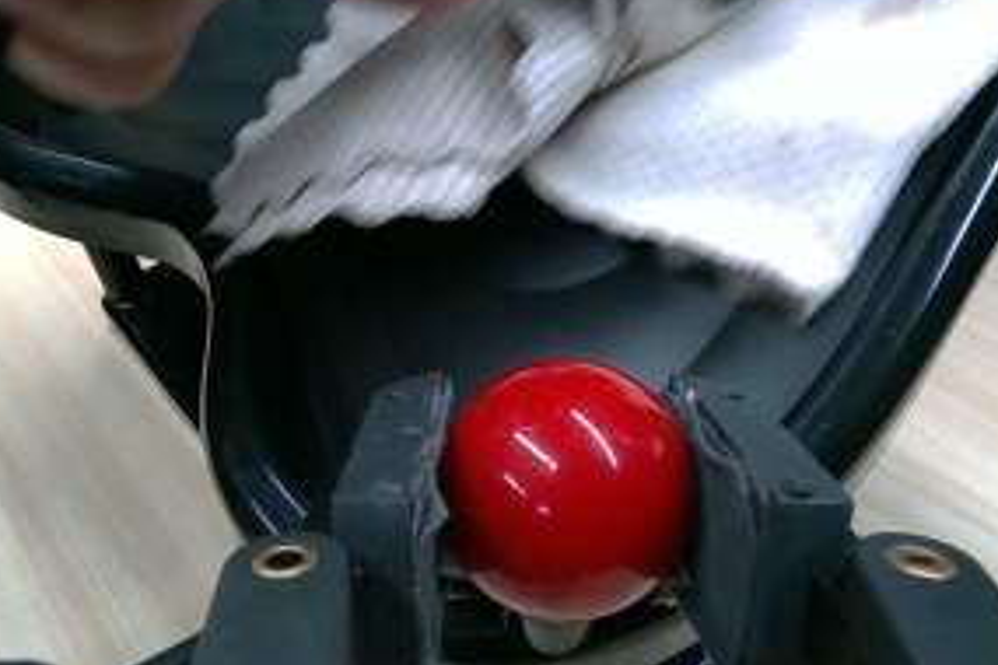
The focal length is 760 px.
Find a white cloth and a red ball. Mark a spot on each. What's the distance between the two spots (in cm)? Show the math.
White cloth: pixel (719, 124), depth ~ 14.4 cm
Red ball: pixel (569, 481), depth ~ 8.7 cm
Gap across the image ~ 7.0 cm
Depth gap = 14.4 - 8.7 = 5.7 cm
Distance = sqrt(gap across the image**2 + depth gap**2) = sqrt(7.0**2 + 5.7**2) = 9.0 cm
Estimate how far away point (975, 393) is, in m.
0.285
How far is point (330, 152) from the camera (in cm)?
14.3
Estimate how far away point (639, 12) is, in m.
0.127
